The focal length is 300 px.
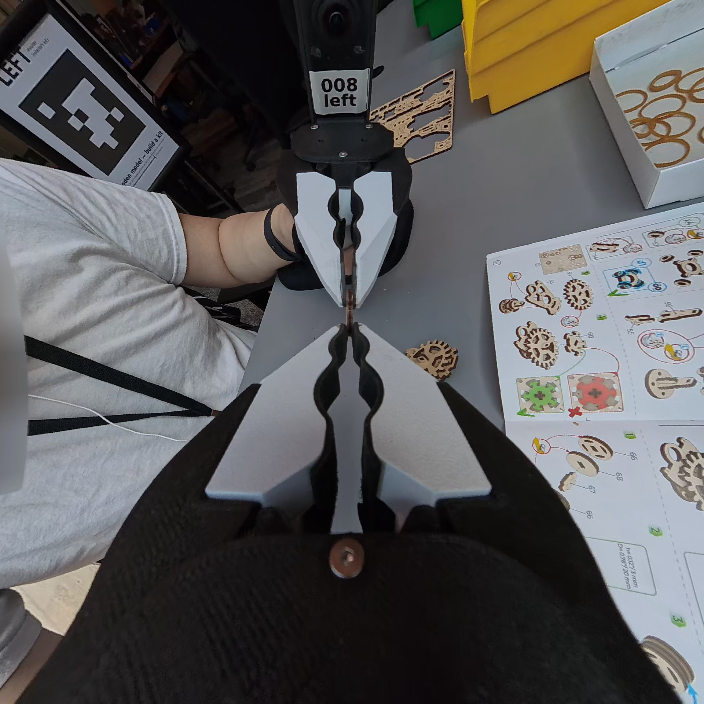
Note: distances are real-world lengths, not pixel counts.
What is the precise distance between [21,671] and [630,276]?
19.41 inches

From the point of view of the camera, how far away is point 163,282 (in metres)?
0.371

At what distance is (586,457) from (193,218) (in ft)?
1.595

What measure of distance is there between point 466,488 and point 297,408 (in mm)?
48

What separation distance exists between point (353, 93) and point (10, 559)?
1.423ft

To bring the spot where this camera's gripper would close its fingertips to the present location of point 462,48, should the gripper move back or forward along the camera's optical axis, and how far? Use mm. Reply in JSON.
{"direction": "forward", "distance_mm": 289}

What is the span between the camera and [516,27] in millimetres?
272

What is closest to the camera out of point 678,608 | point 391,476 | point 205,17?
point 391,476

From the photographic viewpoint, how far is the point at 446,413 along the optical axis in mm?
84

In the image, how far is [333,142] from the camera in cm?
20.7

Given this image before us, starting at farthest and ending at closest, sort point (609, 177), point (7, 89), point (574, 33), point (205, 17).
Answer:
point (205, 17) > point (7, 89) > point (574, 33) > point (609, 177)

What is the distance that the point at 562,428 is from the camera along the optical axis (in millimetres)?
192

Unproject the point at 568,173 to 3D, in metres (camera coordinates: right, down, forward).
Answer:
(0.196, -0.161, 0.267)

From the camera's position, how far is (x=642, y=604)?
148mm

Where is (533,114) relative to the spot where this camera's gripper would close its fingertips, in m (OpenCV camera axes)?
(0.195, -0.240, 0.162)

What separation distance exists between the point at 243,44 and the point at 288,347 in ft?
3.879

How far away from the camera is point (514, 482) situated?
0.066m

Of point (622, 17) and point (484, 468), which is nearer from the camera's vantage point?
point (484, 468)

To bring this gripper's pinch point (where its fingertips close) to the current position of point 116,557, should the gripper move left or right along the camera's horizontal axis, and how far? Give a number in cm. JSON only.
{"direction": "left", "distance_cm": 4.1}

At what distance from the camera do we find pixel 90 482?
277 millimetres

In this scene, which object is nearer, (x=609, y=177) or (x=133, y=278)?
(x=609, y=177)

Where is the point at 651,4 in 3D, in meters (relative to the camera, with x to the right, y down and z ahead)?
(0.257, -0.298, 0.254)

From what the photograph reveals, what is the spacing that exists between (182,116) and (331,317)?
3.764 m

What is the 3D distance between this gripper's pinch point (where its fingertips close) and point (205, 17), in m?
1.303

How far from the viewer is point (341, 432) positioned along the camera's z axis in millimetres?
274

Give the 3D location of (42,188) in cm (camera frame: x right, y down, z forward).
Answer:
(-30.2, -16.0, 28.8)

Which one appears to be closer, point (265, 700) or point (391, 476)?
point (265, 700)
